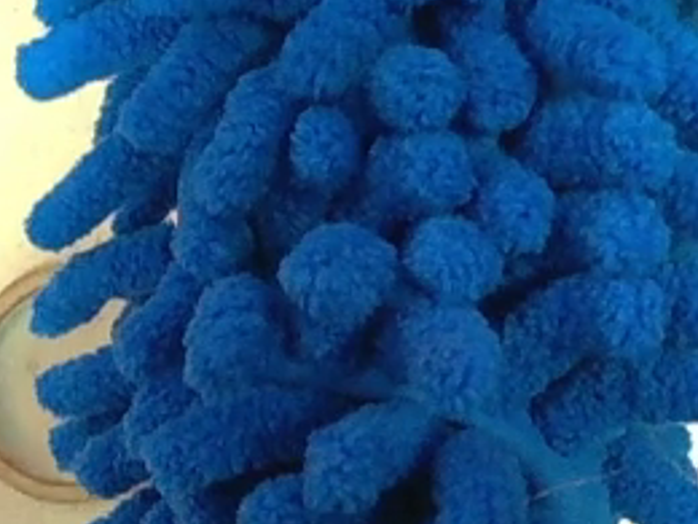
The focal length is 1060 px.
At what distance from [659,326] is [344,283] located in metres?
0.030

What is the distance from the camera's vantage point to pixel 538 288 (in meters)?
0.100

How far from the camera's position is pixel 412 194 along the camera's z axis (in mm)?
98

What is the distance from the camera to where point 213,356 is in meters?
0.099

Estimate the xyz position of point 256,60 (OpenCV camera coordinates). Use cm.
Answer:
(-0.9, -2.0, 11.0)

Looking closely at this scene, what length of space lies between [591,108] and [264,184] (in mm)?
32

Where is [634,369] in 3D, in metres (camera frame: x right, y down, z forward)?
(0.028, 0.010, 0.102)

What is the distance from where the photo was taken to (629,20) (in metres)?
0.102

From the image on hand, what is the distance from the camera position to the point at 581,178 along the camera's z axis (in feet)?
0.329

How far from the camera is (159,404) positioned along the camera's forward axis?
109 millimetres

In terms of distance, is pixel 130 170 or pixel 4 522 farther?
pixel 4 522

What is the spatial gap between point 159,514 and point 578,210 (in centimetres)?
5.5

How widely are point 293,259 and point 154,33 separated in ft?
0.104

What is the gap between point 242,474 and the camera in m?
0.106

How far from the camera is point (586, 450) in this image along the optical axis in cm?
10.4

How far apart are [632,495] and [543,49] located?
46mm

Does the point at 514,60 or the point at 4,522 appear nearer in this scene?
the point at 514,60

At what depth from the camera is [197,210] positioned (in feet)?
0.343

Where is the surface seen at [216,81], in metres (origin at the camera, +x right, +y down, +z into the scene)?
(-0.013, -0.017, 0.109)

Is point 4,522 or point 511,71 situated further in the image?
point 4,522
